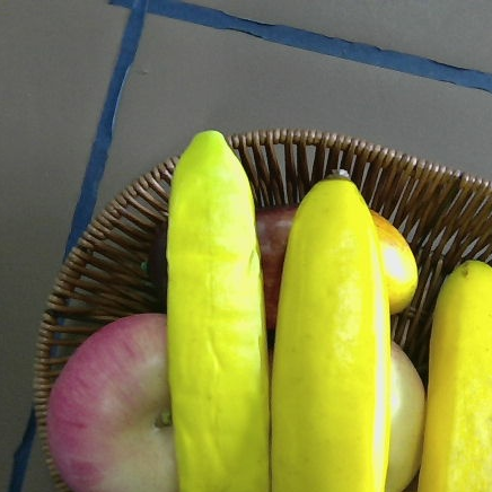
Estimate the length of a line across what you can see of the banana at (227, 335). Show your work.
True size ≈ 3.3 cm
Edges: (169, 337), (266, 335)
Apparent size = sqrt((266 - 169)^2 + (337 - 335)^2) = 97 px
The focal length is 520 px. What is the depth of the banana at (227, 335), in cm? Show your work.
Depth = focal length * true size / apparent size = 520 * 3.3 / 97 = 17.7 cm
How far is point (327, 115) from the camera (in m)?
0.281
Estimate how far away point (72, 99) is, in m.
0.287
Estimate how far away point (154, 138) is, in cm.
28.5
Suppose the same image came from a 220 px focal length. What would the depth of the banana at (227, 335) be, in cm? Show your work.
Depth = focal length * true size / apparent size = 220 * 3.3 / 97 = 7.5 cm
